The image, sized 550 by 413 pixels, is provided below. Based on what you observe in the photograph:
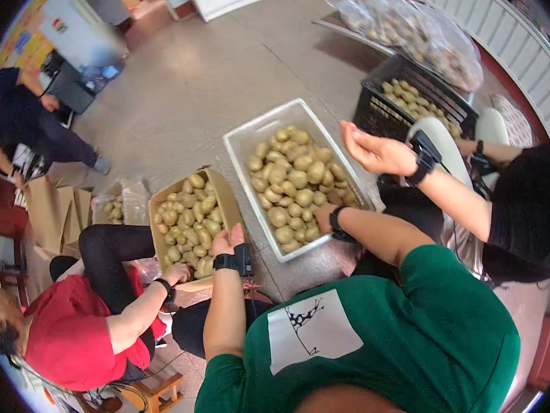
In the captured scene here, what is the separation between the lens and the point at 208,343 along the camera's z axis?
0.358 metres

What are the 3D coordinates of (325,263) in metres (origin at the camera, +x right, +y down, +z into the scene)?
(0.200, 0.228, 0.809)

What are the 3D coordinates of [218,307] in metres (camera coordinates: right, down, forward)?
(-0.121, 0.214, 0.402)

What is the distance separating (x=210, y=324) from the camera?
382mm

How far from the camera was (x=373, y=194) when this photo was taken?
837 millimetres

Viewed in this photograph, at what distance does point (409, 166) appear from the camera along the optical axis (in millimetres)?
279

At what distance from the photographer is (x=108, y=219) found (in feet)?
3.040

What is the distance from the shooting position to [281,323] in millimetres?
302

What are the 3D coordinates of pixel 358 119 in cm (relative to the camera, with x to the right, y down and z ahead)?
(37.8, -39.2, 85.3)

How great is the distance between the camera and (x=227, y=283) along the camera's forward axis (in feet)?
1.404

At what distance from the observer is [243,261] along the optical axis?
1.416ft

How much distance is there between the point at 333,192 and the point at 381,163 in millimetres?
391

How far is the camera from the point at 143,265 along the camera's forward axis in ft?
2.709

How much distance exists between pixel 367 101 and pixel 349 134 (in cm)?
56.1
